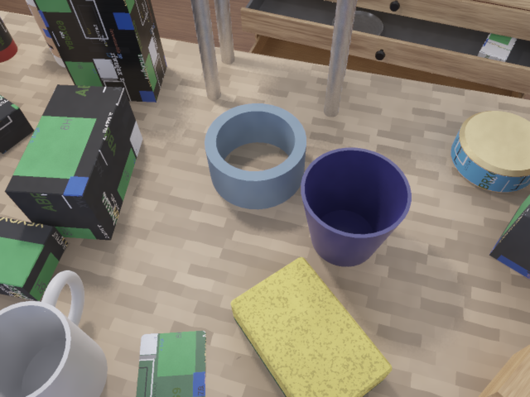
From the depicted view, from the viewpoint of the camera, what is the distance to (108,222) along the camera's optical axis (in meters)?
0.422

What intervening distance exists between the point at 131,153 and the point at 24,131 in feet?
0.440

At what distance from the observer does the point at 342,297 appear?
1.298 ft

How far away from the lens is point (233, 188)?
0.426 m

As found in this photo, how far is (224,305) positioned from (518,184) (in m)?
0.303

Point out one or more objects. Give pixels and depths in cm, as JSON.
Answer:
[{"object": "box", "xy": [79, 162], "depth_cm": 38.8}]

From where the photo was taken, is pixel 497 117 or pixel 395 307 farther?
pixel 497 117

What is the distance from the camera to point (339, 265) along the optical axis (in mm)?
409

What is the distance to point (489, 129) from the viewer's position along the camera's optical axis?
453mm

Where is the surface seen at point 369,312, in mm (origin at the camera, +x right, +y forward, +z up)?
(90, 388, -97)

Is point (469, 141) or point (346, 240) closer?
point (346, 240)

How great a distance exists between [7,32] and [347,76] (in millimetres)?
428

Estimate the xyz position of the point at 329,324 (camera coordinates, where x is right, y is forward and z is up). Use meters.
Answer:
(0.049, 0.347, -0.097)

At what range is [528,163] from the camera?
429 millimetres

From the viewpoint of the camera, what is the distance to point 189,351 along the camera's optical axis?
0.372 metres

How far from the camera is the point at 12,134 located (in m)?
0.491

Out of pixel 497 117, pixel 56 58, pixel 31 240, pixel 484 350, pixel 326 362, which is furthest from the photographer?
pixel 56 58

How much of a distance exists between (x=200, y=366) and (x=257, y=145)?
9.27 inches
